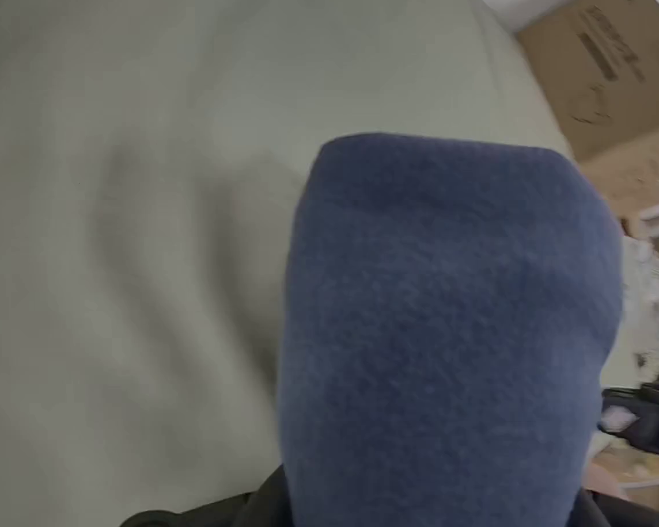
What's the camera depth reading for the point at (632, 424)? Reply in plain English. Its depth is about 5.8 inches.
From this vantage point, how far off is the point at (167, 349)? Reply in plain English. About 4.9 inches from the camera.
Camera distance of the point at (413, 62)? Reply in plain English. 11.9 inches.
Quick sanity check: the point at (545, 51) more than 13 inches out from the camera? Yes.
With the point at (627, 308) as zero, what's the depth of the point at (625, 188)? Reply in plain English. It's 7.0 inches farther away.
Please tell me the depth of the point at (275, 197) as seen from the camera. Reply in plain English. Depth: 6.7 inches.
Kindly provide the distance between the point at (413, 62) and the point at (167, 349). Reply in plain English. Around 13.4 inches, point to point.
